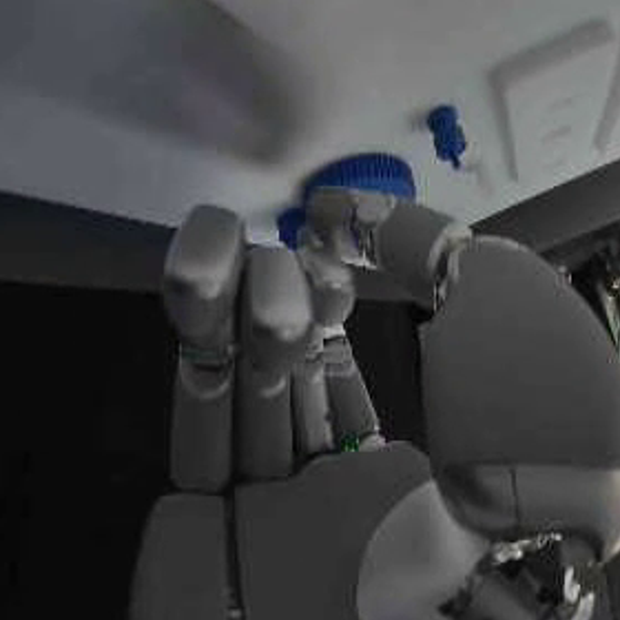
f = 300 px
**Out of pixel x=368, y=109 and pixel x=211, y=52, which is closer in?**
pixel x=211, y=52

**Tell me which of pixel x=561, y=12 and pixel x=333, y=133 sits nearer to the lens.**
pixel x=561, y=12

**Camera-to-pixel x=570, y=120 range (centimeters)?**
about 9.7 cm

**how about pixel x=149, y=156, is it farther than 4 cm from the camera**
yep

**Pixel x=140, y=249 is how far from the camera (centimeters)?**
about 18.2 cm

